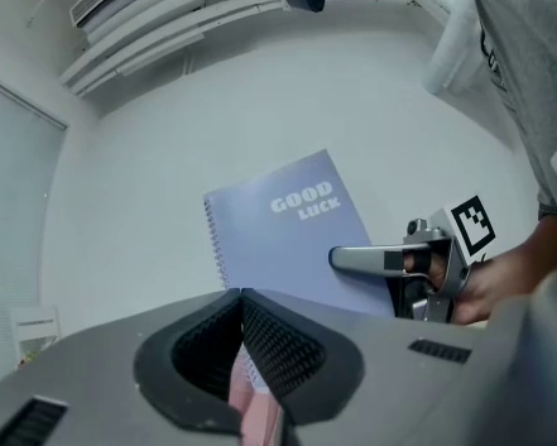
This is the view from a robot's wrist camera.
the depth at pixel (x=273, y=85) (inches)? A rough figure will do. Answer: Roughly 41 inches
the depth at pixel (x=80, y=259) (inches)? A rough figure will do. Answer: Roughly 36 inches
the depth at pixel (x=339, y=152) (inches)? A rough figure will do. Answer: Roughly 36 inches
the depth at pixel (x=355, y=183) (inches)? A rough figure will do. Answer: Roughly 35 inches
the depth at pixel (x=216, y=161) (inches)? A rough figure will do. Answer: Roughly 38 inches
